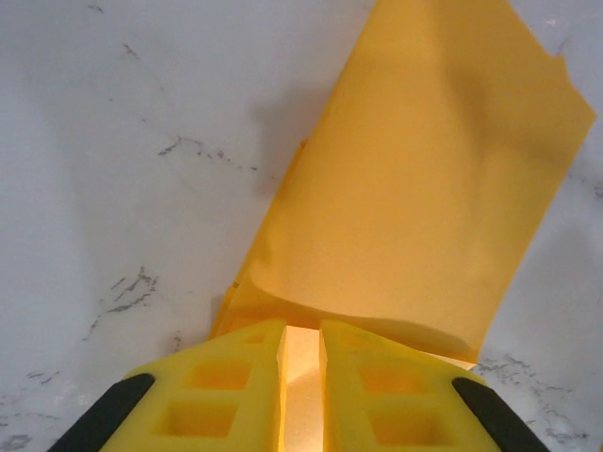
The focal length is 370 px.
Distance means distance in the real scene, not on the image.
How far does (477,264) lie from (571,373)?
7.9 cm

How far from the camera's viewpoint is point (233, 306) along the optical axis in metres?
0.100

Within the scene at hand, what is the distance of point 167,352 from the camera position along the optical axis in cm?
9.6

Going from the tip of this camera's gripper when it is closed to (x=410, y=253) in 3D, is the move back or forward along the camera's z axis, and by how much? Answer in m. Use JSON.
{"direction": "forward", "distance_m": 0.020}

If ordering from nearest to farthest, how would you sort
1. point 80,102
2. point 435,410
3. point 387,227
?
point 435,410, point 80,102, point 387,227

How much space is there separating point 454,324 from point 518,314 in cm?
3.1

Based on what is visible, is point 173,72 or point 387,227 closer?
point 173,72

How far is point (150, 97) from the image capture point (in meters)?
0.085

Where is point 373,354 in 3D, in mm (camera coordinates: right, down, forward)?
(14, 25, 72)

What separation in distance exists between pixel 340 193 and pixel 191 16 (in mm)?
57

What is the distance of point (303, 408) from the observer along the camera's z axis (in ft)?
0.376

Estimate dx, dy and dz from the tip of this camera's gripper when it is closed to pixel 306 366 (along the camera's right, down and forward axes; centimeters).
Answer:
(0.1, 1.3, 1.6)

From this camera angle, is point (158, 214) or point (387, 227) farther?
point (387, 227)

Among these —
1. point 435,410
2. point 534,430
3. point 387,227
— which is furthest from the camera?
point 534,430

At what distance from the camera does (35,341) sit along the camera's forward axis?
86 mm

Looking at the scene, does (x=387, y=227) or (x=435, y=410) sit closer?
(x=435, y=410)

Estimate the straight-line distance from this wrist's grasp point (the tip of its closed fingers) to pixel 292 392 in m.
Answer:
0.028

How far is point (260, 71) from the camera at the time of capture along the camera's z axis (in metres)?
0.093

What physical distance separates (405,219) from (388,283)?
2.0cm

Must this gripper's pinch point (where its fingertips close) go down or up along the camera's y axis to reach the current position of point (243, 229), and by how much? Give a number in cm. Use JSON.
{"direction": "up", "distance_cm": 2.8}

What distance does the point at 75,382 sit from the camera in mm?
90

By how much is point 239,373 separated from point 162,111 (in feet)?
0.201

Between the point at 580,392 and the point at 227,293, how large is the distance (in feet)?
0.536

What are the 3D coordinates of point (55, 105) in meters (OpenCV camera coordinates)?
(-0.053, -0.026, 0.079)

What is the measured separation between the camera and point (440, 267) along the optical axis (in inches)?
4.74

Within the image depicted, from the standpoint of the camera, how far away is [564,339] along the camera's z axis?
0.150 metres

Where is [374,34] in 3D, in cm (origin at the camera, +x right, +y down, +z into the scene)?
(2.0, -5.2, 10.0)
